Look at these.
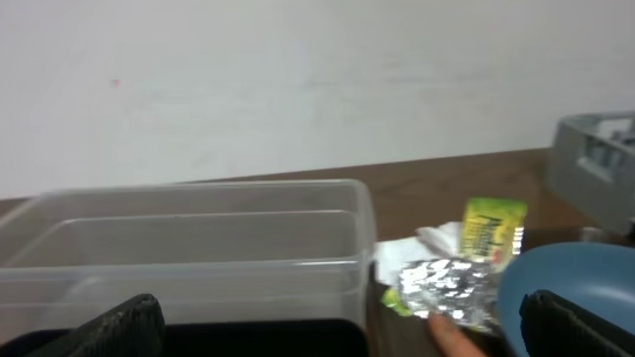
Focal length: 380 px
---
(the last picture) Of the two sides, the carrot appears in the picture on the right.
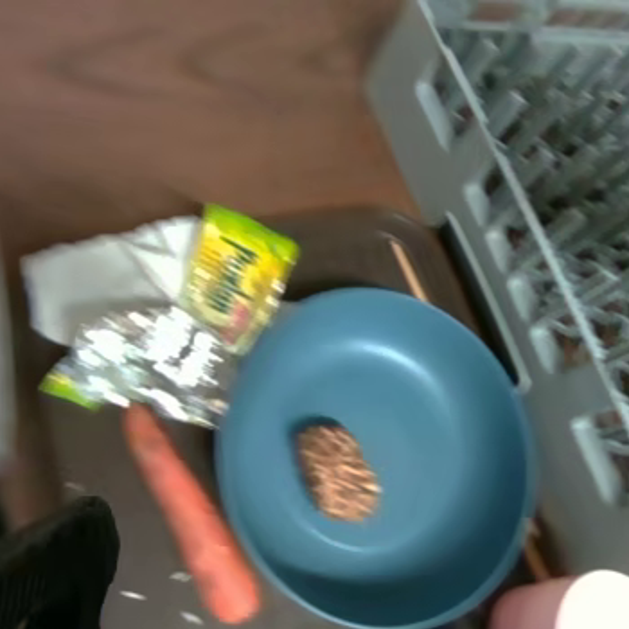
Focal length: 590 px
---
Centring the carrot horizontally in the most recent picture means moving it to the right.
